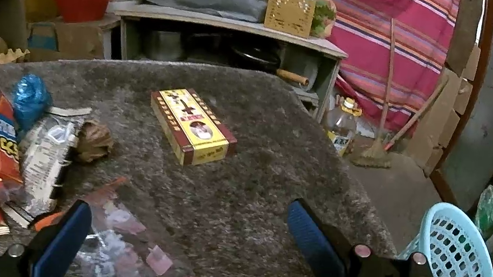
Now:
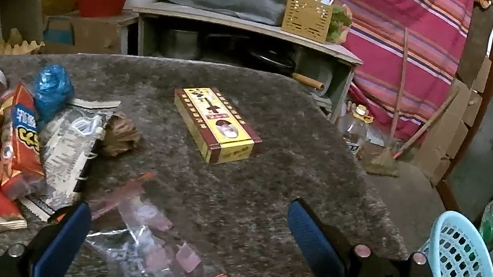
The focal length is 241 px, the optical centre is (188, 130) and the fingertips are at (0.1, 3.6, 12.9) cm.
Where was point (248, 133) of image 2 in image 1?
[223, 133]
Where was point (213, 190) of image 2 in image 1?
[187, 192]
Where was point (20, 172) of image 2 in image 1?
[1, 179]
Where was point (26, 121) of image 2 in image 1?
[6, 131]
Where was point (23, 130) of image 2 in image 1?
[4, 139]
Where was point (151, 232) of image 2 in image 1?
[122, 236]
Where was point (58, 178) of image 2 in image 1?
[36, 186]
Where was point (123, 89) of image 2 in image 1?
[102, 94]
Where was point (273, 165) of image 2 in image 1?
[249, 164]
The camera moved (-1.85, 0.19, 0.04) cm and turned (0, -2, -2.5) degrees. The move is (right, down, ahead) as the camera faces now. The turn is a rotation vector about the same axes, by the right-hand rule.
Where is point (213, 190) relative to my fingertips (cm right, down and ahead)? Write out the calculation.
Match in image 1: (187, 192)
Lens distortion: too large to triangulate
Estimated depth ≈ 20.6 cm
Right of the camera ≈ 2.3 cm
Down from the camera ≈ 5.2 cm
Offset = (right, down, depth) − fingertips = (2.3, 5.2, 20.6) − (0.1, 3.6, 12.9) = (2.2, 1.6, 7.7) cm
Between the fingers? no
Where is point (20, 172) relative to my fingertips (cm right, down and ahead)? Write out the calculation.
Match in image 1: (1, 179)
Lens distortion: too large to triangulate
Estimated depth ≈ 14.9 cm
Right of the camera ≈ -12.8 cm
Down from the camera ≈ 3.2 cm
Offset = (right, down, depth) − fingertips = (-12.8, 3.2, 14.9) − (0.1, 3.6, 12.9) = (-12.9, -0.4, 2.0) cm
Between the fingers? no
